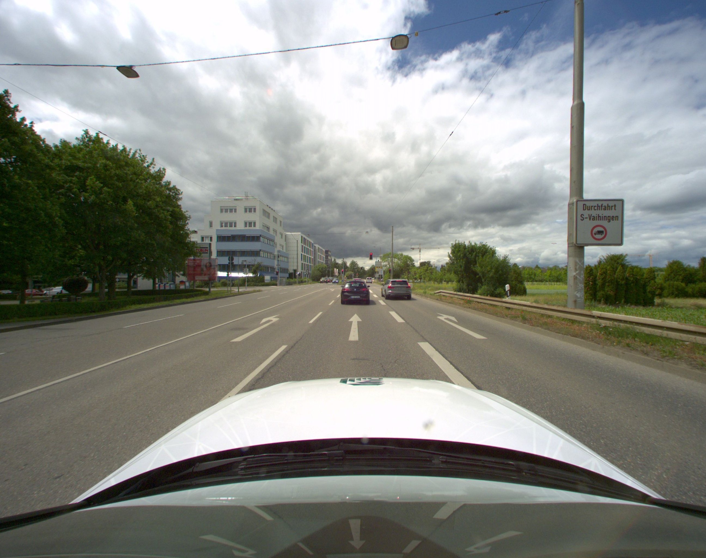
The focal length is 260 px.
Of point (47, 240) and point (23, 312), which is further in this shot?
point (23, 312)

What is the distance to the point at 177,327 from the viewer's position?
8.77 metres

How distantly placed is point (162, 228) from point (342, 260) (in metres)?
45.2

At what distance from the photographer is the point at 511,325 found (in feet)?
26.8

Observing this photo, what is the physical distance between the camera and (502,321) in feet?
29.1

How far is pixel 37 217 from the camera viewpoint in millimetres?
11618

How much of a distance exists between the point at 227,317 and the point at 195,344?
15.8 ft

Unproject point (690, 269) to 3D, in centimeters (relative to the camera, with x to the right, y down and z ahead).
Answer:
(4204, -102, 3343)

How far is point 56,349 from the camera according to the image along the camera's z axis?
20.2 ft

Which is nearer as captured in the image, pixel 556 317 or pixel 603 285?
pixel 556 317

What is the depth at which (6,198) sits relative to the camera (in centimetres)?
1297

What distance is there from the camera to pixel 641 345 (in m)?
4.78

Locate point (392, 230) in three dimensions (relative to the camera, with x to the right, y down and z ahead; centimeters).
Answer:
(621, -839, 4798)

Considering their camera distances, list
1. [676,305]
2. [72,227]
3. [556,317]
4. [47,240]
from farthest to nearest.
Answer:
[676,305], [72,227], [47,240], [556,317]

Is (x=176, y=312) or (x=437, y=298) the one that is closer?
(x=176, y=312)

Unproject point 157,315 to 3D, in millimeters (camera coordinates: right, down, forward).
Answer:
(-9090, 1708, 11953)

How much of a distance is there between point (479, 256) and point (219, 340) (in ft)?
37.2

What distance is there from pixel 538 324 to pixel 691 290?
42452 mm

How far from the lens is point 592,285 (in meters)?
26.0

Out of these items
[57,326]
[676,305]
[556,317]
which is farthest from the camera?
[676,305]

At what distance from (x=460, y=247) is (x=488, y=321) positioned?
22.2 ft

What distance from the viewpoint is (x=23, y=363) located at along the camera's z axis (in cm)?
513

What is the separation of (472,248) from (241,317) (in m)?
12.1
